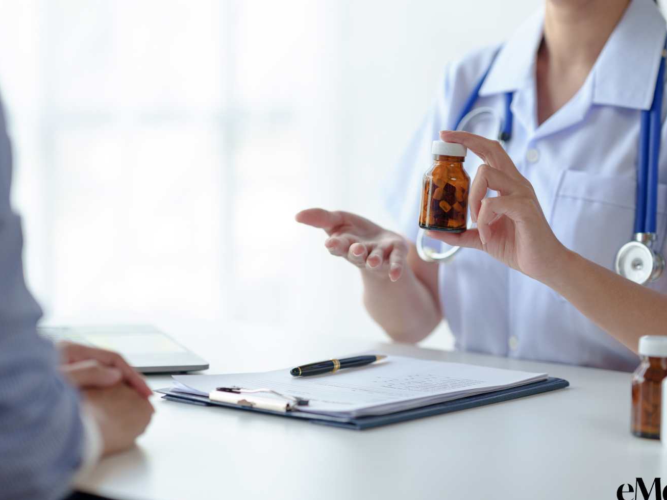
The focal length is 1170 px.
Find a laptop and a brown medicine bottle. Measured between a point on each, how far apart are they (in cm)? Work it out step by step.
Laptop: at (133, 346), depth ~ 118.7 cm
Brown medicine bottle: at (650, 383), depth ~ 87.7 cm
Offset in the image plane ~ 43.9 cm
Depth offset = 118.7 - 87.7 = 31.0 cm
Total distance = sqrt(offset in the image plane**2 + depth offset**2) = sqrt(43.9**2 + 31.0**2) = 53.7 cm
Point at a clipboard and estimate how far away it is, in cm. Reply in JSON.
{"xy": [394, 416], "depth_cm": 92.6}
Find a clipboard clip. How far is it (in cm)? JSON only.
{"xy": [256, 401], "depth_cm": 94.8}
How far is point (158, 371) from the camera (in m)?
1.10
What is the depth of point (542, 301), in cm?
126.8
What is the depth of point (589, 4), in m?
1.28
